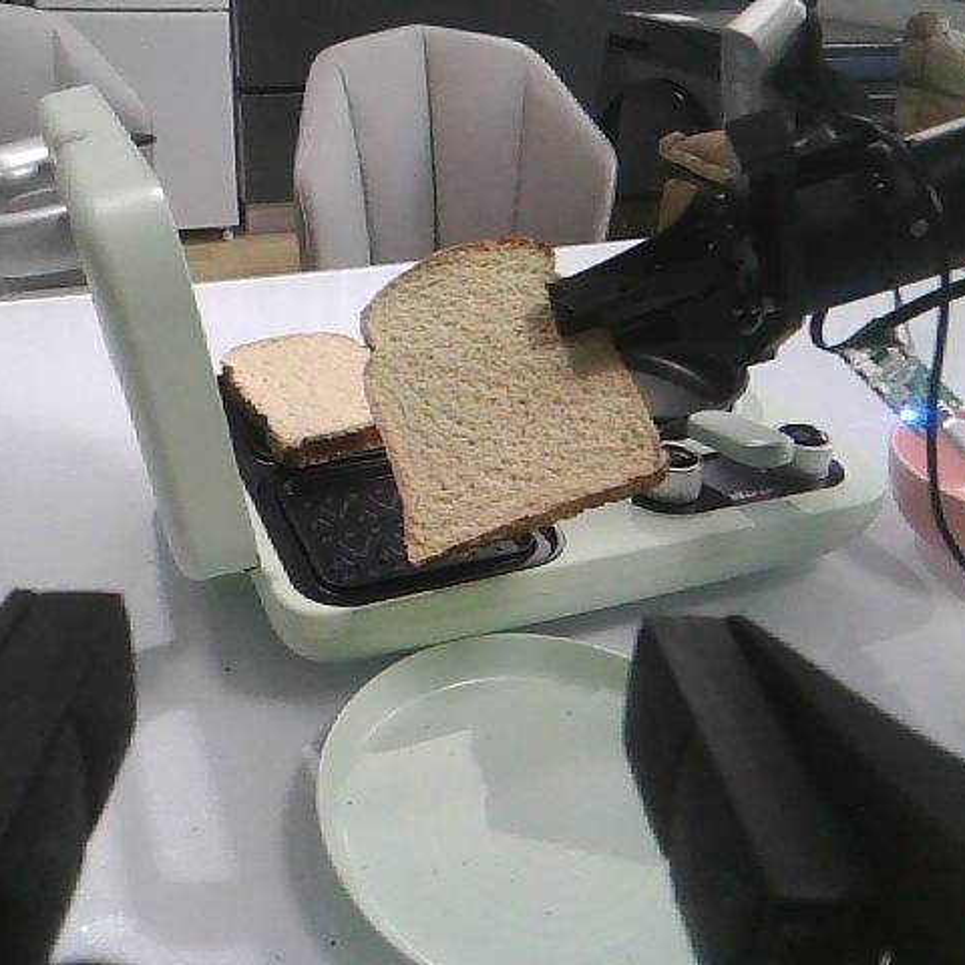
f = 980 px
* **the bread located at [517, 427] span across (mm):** 94
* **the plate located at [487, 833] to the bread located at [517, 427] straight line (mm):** 162
